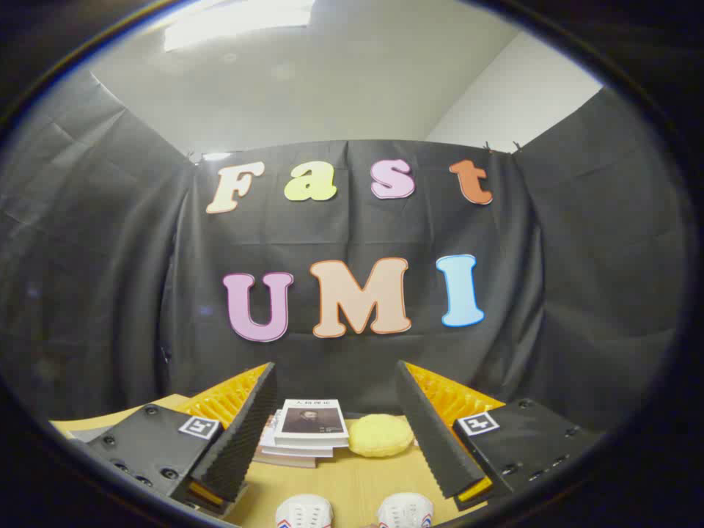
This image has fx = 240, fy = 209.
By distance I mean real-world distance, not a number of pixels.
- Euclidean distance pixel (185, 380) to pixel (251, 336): 43.1 cm
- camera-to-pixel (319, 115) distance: 209.2 cm
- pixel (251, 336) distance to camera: 85.2 cm
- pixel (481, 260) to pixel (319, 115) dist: 233.7 cm
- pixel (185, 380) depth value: 74.9 cm
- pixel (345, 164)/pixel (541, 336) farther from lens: pixel (345, 164)
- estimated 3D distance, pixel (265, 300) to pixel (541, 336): 116.3 cm
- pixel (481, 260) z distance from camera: 87.5 cm
